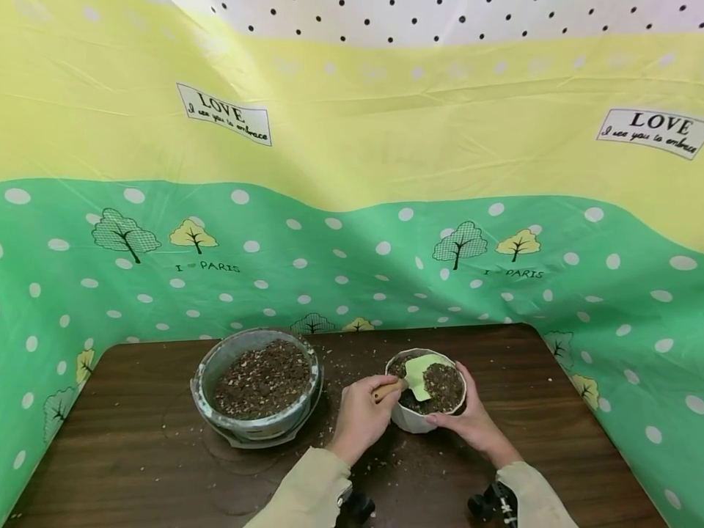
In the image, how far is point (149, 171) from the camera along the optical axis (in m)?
0.489

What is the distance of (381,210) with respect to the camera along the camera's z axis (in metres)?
0.559

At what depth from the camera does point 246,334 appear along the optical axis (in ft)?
2.023

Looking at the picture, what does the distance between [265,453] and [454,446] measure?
329 mm

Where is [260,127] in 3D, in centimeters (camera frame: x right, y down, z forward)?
(-10.5, -17.3, 39.3)

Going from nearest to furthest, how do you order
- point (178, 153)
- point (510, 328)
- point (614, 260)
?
point (178, 153)
point (614, 260)
point (510, 328)

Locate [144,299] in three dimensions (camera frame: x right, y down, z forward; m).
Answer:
(-0.412, 0.078, 0.678)

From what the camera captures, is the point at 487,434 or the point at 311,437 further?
the point at 311,437

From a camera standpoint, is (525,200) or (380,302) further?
(380,302)

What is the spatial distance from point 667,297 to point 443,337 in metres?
0.415

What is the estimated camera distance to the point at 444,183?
1.782 feet

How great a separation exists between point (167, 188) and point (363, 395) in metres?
0.437

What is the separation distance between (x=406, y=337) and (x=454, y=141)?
1.632ft

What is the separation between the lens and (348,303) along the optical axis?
0.738m

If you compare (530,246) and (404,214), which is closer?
(404,214)

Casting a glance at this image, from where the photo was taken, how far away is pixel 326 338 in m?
0.808

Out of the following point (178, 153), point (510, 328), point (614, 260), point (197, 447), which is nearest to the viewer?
point (178, 153)

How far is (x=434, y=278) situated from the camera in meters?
0.653

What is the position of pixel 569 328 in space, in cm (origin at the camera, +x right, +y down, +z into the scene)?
(45.8, 15.0, 72.1)

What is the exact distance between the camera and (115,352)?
753mm

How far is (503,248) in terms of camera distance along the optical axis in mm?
649

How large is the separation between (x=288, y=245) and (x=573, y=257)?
0.518 meters

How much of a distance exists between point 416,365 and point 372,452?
191 mm
